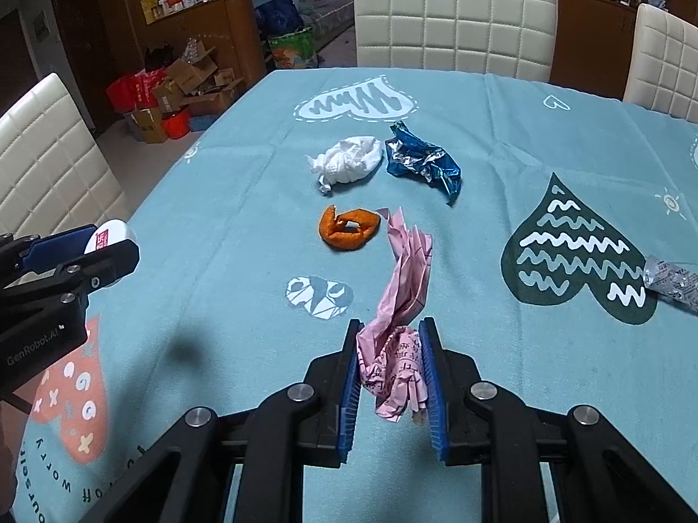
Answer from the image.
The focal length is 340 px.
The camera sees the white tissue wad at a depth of thirty centimetres.
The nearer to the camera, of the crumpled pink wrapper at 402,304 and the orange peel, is the crumpled pink wrapper.
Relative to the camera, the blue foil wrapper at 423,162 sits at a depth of thirty centimetres.
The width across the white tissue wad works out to four centimetres.
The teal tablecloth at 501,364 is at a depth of twenty centimetres.
